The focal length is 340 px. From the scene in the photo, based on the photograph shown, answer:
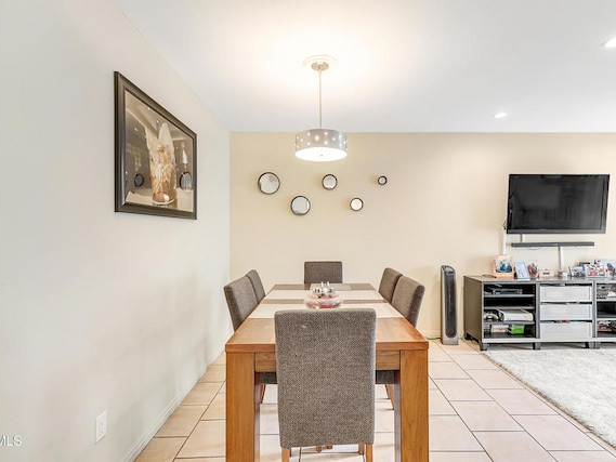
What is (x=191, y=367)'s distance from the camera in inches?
114

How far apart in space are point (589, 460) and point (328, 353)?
1772 mm

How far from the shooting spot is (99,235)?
1.69 metres

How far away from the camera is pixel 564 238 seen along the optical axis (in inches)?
157

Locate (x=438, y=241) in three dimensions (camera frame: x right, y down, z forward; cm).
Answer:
(162, 13, 409)

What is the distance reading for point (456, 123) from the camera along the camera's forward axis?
12.3 feet

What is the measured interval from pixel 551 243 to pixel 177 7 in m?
4.45

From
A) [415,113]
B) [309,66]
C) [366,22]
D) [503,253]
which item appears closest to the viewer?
[366,22]

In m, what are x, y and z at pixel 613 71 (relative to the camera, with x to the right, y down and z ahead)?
(2.35, -1.22, 2.49)

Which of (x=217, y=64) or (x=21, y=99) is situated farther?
(x=217, y=64)

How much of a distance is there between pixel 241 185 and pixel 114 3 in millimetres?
2433

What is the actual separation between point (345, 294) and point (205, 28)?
209cm

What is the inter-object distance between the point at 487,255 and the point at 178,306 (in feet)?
11.6

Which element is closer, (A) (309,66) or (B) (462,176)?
(A) (309,66)

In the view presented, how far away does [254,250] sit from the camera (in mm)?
4152

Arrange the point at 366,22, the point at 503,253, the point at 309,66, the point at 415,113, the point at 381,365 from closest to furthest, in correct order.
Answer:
the point at 381,365
the point at 366,22
the point at 309,66
the point at 415,113
the point at 503,253

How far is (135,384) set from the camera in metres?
2.02

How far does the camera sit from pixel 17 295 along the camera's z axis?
4.06 ft

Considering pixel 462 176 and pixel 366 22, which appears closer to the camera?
pixel 366 22

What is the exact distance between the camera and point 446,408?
8.09ft

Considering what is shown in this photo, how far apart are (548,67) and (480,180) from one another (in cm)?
175

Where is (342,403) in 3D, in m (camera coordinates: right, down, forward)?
(0.15, 0.75, 1.46)

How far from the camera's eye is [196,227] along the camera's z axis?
3.08 m
